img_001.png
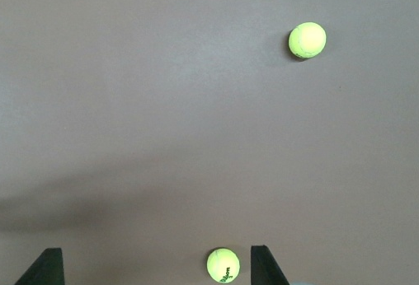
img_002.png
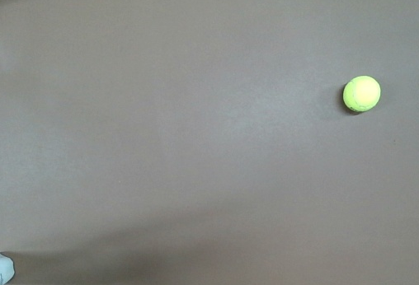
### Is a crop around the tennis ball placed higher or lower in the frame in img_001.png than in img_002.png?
higher

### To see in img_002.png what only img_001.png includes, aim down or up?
down

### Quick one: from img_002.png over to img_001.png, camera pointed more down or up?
down

